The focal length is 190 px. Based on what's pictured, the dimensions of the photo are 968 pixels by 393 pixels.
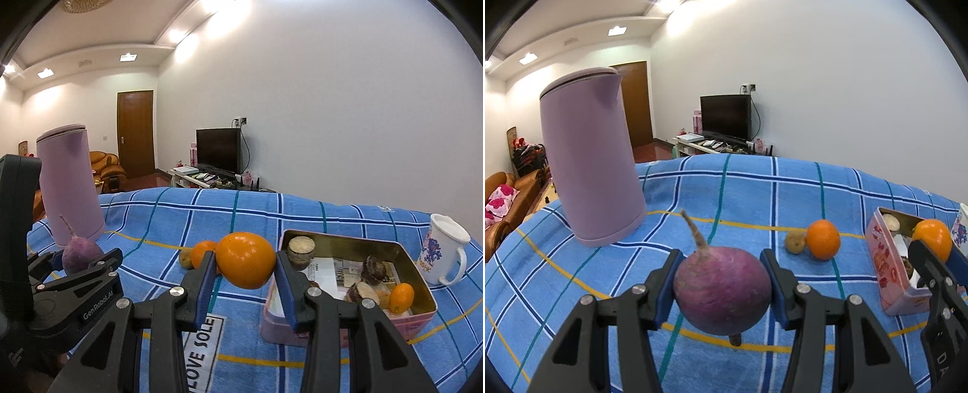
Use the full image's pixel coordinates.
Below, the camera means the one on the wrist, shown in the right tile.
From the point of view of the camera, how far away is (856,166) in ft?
3.383

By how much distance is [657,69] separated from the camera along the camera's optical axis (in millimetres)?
2880

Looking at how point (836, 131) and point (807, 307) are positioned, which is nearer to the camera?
point (807, 307)

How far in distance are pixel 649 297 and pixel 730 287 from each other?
38 mm

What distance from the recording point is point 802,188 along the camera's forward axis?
267 mm

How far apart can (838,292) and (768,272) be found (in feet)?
0.412

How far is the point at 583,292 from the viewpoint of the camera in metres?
0.147

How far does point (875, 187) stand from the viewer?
246mm

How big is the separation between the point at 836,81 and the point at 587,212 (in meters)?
1.492

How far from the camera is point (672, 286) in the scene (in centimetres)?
8.8

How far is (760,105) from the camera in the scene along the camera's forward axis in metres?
1.515

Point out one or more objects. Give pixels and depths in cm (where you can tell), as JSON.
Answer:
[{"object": "tall lilac kettle", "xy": [591, 157], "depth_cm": 17.3}, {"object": "round purple radish", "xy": [722, 290], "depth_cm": 7.1}, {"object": "small brown fruit", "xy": [795, 242], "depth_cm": 20.0}, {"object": "tin", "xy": [887, 269]}]

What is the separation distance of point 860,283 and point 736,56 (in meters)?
2.092

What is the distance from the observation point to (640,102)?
3.468m

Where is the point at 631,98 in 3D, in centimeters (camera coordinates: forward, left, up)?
(328.9, 205.7, 247.2)

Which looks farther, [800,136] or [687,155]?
[687,155]

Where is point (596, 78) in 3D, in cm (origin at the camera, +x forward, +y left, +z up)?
(13.1, 13.9, 14.2)

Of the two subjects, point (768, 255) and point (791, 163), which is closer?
point (768, 255)
